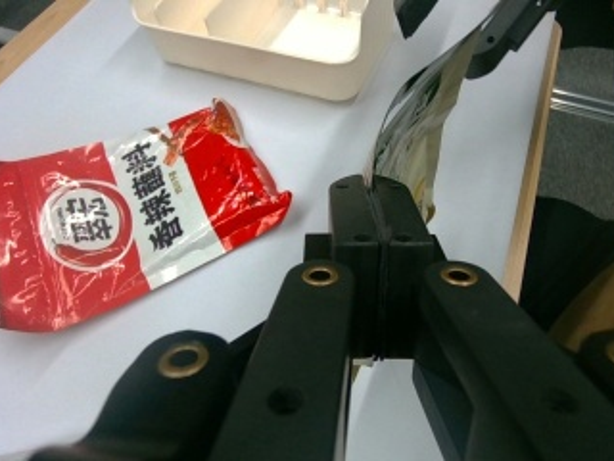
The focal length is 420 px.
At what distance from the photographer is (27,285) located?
0.30 meters

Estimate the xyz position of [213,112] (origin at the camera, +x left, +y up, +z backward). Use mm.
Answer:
(79, 102, -367)

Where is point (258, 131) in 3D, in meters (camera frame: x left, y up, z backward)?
(0.042, 0.087, -0.373)

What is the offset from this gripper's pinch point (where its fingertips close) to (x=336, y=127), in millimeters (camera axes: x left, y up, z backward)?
(-14, 86, -259)

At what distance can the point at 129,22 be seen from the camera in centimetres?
47.7

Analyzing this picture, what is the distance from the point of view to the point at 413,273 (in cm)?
8.7

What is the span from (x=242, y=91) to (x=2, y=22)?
1.81m

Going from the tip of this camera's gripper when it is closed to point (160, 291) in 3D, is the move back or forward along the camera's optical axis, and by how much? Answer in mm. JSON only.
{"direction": "forward", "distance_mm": 200}

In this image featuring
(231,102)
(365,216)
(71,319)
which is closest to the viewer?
(365,216)

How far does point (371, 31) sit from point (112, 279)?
0.28 metres

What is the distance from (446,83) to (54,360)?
295 mm

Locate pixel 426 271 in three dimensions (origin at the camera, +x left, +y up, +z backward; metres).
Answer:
(-0.023, -0.008, -0.078)

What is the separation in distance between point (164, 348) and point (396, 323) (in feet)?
0.16

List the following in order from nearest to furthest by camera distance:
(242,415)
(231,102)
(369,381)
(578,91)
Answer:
1. (242,415)
2. (369,381)
3. (231,102)
4. (578,91)

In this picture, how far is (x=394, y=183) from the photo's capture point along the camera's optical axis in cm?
12.9

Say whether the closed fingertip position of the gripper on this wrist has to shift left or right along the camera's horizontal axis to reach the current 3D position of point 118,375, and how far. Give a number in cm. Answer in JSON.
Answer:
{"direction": "left", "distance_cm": 13.5}

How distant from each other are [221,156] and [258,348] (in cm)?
29.1

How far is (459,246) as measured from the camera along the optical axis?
297mm

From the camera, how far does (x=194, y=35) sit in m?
0.37

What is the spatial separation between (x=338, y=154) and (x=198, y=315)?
0.17m

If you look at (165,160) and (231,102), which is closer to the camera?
(165,160)

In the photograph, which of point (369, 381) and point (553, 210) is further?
point (553, 210)

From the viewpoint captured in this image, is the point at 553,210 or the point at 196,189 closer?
the point at 196,189

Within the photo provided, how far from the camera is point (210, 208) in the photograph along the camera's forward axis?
0.32 m

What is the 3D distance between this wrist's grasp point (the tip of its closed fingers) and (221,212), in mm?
220

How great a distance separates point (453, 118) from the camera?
0.36 metres

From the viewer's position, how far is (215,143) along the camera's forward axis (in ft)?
1.14
